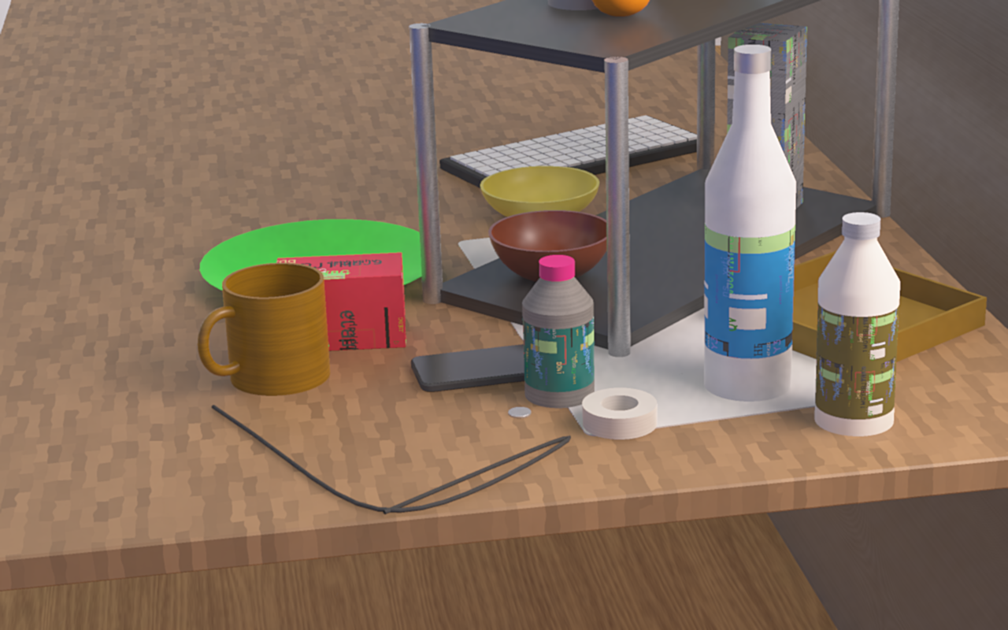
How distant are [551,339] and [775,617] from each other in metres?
1.610

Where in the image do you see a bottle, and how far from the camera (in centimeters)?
(749, 247), 167.3 centimeters

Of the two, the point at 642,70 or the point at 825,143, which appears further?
the point at 825,143

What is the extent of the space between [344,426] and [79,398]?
252 millimetres

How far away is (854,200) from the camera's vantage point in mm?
2172

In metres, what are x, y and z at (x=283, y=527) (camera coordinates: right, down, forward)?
(-0.169, 0.163, 1.539)

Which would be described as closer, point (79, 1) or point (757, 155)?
point (757, 155)

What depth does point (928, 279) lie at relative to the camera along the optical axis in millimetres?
1905

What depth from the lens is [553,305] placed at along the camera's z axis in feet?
5.561

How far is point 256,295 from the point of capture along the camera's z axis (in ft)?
5.980

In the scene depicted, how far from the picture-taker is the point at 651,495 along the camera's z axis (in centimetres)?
157.4

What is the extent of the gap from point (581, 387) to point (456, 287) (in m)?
0.282

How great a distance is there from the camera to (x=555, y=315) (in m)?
1.693

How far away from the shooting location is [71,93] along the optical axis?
2743 mm

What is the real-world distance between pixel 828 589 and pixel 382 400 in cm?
160.1

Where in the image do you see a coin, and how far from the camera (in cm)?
[519, 413], 171.6 cm

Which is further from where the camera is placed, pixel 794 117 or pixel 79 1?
pixel 79 1

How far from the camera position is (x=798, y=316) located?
1893 millimetres

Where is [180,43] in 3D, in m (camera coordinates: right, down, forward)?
(-0.482, -0.405, 2.986)
